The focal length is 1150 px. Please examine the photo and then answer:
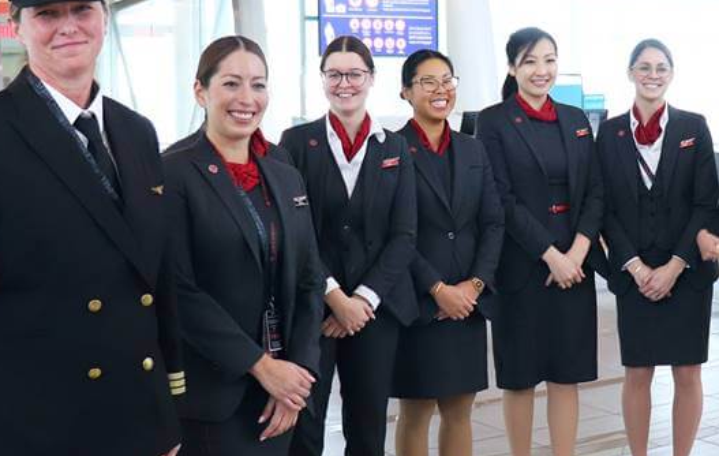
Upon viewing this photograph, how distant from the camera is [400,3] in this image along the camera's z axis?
10.5 m

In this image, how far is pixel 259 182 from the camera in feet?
8.82

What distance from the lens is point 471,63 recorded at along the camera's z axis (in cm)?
1334

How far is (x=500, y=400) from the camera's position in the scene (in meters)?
6.00

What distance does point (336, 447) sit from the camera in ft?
17.5

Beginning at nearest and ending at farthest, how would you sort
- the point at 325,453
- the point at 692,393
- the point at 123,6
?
the point at 692,393 → the point at 325,453 → the point at 123,6

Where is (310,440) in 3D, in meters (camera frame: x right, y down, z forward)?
(-0.14, 0.60, 3.25)

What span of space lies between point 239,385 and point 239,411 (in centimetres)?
6

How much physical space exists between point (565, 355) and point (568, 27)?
1347 centimetres

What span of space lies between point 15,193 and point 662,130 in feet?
8.92

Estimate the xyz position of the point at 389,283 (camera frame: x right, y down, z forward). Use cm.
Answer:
(9, 16, 334)

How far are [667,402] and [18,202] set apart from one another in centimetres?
472

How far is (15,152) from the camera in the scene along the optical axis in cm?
188

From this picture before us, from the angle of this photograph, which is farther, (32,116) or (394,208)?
(394,208)

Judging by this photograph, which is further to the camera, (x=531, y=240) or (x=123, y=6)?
(x=123, y=6)

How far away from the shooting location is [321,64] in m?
3.51

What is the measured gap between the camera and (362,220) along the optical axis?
11.2 feet

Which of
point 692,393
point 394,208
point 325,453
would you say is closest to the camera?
point 394,208

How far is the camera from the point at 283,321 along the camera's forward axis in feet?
8.83

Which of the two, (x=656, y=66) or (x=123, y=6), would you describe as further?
(x=123, y=6)

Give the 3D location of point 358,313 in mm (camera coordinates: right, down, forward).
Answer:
(-3, 242, 3266)

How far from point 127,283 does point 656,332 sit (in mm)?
2509

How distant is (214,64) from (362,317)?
0.92m
